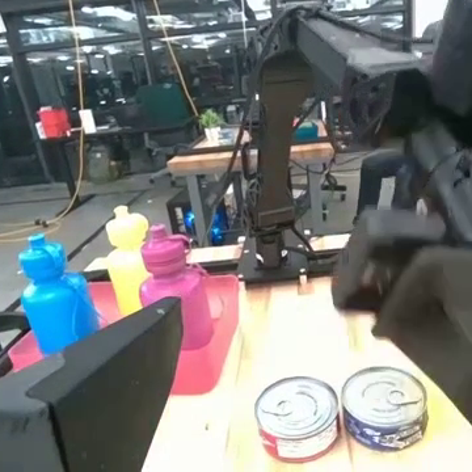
Q1. As seen from the camera, a string stretched from the gripper to the purple bottle at (175, 281) would run in which direction, left or right?
A) right
B) left
A1. B

Q2. If someone wants the gripper to back off from the purple bottle at (175, 281), which way, left or right, should they move it in the camera's view?
A) left
B) right
A2. B

